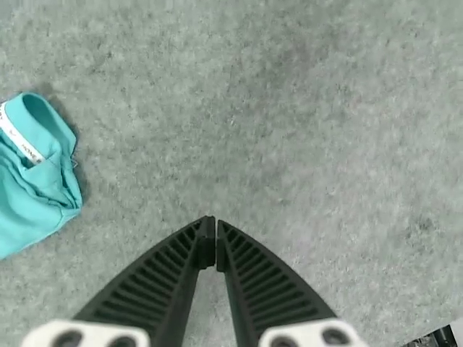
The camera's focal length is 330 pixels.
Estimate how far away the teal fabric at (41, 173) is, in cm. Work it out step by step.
Physical size ≈ 10.9 cm
Endpoints: (41, 97), (41, 240)
Size in pixels = 240 - 97 = 143 px
Distance = focal length * physical size / size in pixels = 330 * 10.9 / 143 = 25.2 cm
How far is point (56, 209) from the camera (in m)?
0.247
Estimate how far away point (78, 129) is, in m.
0.267
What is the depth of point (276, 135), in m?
0.284
